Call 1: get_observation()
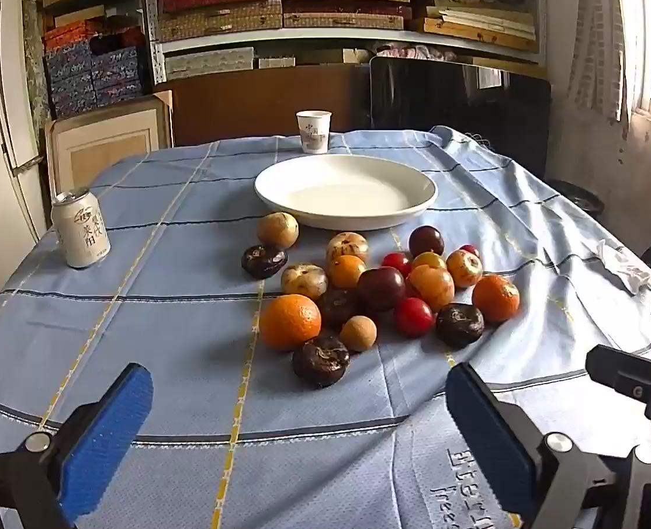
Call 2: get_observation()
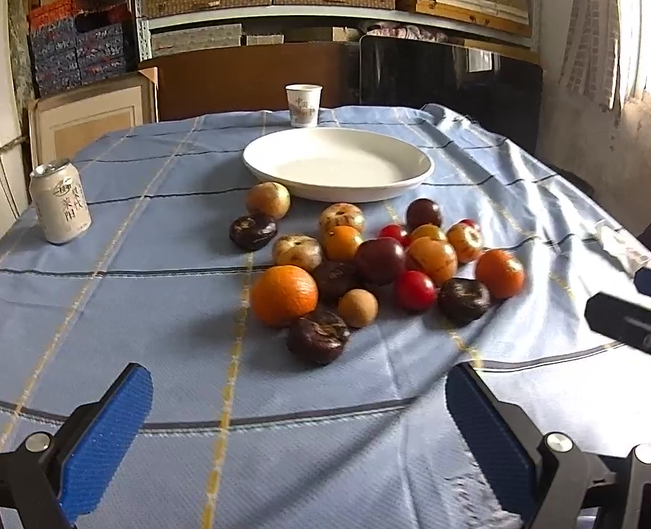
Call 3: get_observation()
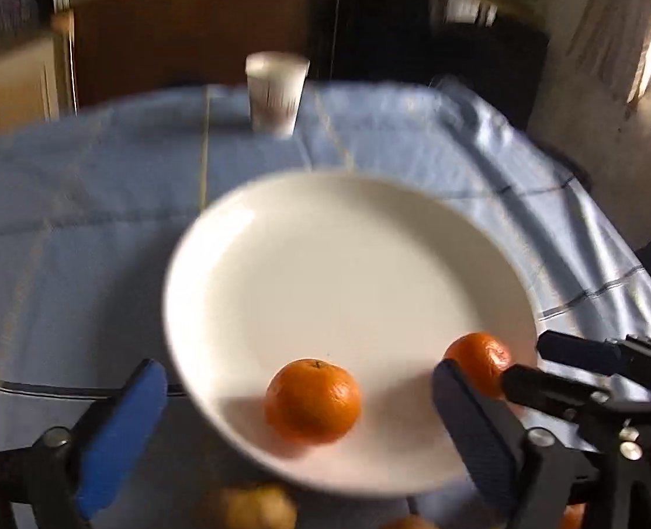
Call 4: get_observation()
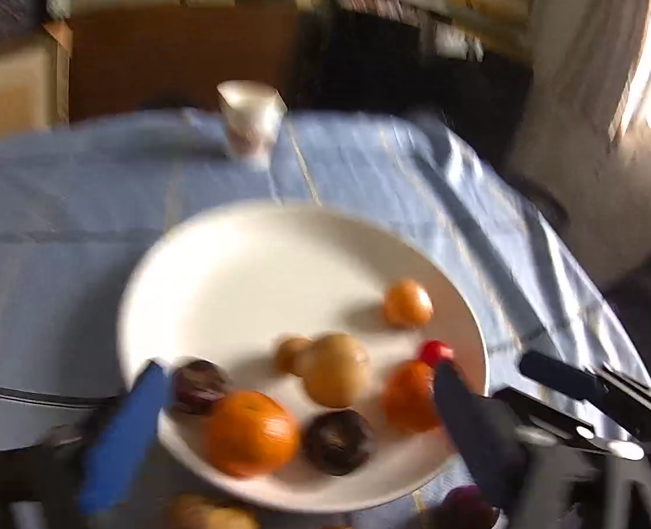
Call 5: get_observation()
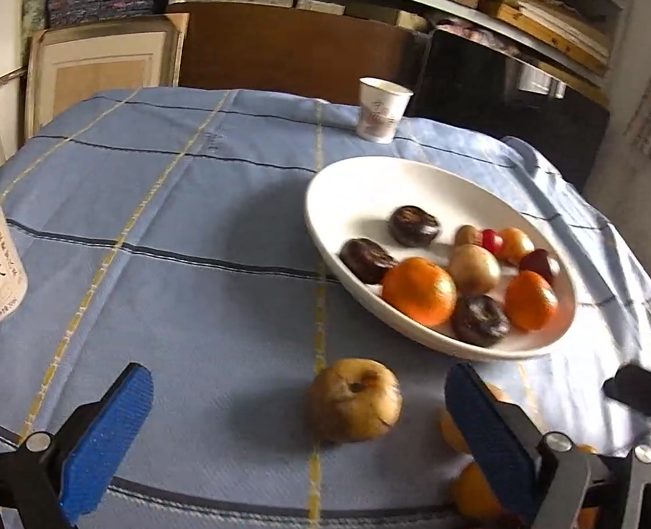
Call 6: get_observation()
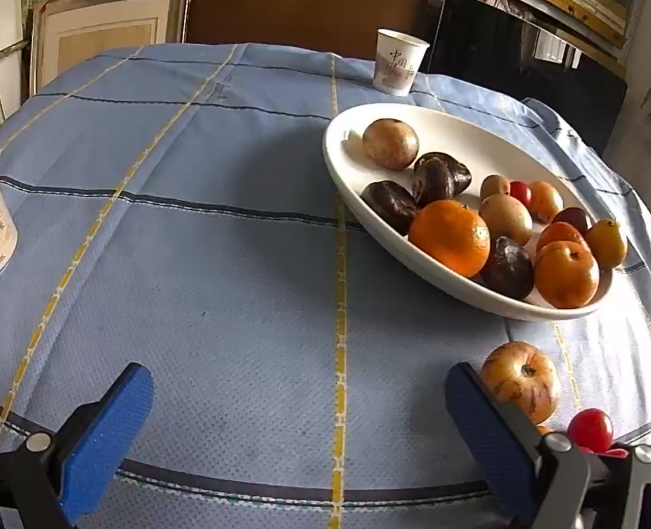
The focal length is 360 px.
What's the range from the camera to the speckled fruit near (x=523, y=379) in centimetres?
Around 14.4 centimetres

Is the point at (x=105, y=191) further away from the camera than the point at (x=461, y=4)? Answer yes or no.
No

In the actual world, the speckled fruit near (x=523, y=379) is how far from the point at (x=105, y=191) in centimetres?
Around 28.1 centimetres

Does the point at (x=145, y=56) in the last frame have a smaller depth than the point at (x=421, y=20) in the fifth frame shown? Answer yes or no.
Yes

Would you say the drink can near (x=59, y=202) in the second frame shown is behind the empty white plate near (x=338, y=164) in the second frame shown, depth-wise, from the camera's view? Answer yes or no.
No

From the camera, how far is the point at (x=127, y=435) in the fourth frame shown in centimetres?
Around 7.2 centimetres

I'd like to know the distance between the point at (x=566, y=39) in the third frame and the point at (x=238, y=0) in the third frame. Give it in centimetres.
Around 134.7 centimetres

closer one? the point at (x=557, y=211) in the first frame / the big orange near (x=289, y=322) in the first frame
The big orange near (x=289, y=322) in the first frame

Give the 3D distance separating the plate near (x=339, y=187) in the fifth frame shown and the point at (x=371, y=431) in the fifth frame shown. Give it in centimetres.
Around 22.2 centimetres

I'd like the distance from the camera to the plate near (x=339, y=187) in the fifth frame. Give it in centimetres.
Around 32.2 centimetres

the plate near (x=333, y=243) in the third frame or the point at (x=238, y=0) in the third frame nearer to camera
The plate near (x=333, y=243) in the third frame

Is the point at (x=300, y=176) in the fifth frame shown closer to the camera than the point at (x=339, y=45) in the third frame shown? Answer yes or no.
Yes

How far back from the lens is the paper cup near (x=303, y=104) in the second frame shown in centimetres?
Around 66.8 centimetres

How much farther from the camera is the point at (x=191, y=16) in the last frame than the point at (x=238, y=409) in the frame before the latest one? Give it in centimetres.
78.6 centimetres

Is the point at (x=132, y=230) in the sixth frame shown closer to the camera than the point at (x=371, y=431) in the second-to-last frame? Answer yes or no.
No

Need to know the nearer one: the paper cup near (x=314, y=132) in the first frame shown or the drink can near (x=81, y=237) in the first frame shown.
The drink can

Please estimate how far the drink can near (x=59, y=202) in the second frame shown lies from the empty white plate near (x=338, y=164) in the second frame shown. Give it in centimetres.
Around 38.2 centimetres

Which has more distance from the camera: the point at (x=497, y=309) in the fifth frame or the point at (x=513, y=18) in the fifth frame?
The point at (x=513, y=18) in the fifth frame

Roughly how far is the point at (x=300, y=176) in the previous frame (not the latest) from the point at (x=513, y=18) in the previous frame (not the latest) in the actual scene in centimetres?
Around 129.7 centimetres

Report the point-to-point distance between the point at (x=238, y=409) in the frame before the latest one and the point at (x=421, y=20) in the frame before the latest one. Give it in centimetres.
Around 148.6 centimetres

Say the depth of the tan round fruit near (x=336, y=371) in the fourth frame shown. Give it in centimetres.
Around 20.1 centimetres

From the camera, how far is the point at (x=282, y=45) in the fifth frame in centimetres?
Around 108.9 centimetres

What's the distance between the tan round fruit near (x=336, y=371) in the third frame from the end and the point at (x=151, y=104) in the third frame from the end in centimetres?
Around 117.0 centimetres

